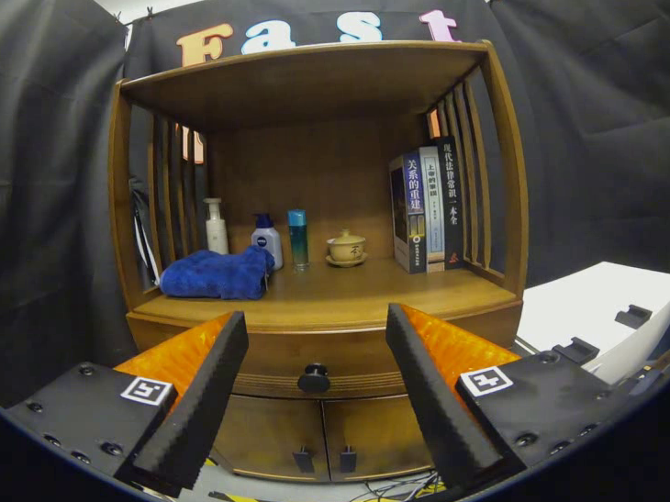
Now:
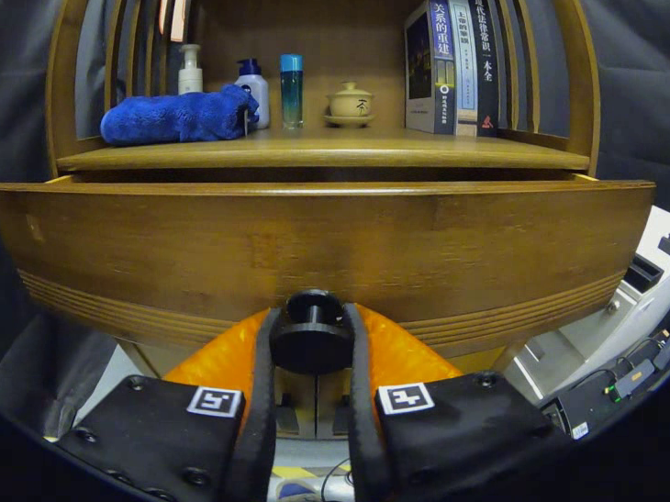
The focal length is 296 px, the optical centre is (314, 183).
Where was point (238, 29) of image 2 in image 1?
[249, 176]
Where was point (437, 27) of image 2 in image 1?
[410, 184]
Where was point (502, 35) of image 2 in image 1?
[465, 174]
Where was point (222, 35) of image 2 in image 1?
[236, 180]
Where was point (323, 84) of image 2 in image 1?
[324, 228]
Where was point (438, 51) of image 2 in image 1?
[411, 207]
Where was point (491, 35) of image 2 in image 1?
[457, 178]
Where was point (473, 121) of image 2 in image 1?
[441, 260]
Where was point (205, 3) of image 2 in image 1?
[218, 148]
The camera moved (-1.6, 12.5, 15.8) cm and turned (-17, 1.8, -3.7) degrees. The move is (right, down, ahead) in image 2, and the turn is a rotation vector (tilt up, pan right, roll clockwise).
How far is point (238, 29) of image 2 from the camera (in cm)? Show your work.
In image 1: (249, 176)
Lens distortion: too large to triangulate
Estimated depth ~ 51.8 cm
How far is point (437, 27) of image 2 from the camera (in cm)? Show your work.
In image 1: (410, 184)
Lens distortion: too large to triangulate
Estimated depth ~ 34.7 cm
